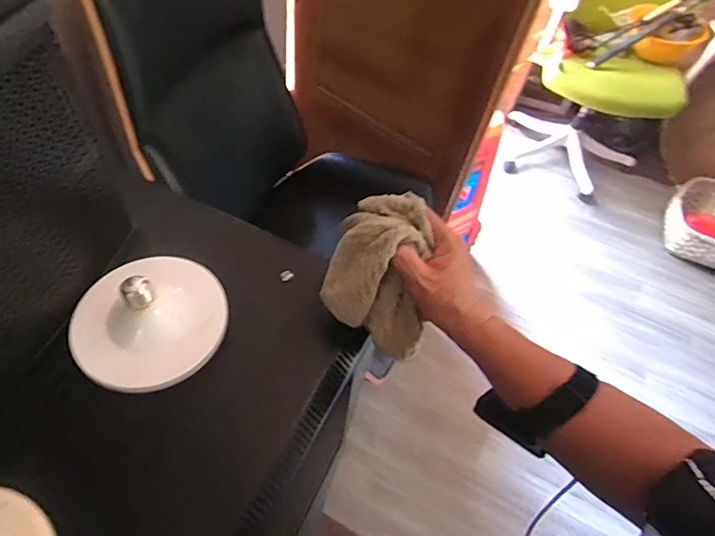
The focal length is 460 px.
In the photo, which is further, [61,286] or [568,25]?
[568,25]

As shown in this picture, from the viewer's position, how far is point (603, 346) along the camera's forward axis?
180.0 cm

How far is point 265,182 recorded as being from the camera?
1.104m

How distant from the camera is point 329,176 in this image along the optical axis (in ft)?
4.153

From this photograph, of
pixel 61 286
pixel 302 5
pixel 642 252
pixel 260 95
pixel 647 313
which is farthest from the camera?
pixel 642 252

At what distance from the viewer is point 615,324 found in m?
1.833

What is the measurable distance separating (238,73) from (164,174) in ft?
1.202

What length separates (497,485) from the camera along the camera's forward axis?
1.404m

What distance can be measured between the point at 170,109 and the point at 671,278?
211.4 centimetres

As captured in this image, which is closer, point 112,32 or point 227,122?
point 112,32

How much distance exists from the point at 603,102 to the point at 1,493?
2387 mm

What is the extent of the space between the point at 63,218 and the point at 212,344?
8.32 inches

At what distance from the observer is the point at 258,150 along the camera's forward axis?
107.8 centimetres

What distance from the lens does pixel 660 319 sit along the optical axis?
1.934 metres

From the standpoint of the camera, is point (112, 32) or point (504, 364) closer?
point (504, 364)

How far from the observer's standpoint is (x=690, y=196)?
2.418 m

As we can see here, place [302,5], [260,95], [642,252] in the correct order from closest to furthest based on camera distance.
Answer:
[260,95] → [302,5] → [642,252]

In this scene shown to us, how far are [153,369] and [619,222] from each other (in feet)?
7.749

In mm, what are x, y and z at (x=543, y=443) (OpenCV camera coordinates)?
(156, 149, 411)

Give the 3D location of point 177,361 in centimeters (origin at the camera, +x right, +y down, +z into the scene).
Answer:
(-16.8, 8.6, 41.2)

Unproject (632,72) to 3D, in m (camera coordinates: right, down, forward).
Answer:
(1.210, -0.871, 2.184)

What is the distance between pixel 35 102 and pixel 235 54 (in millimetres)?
659

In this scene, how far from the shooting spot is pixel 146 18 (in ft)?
2.866
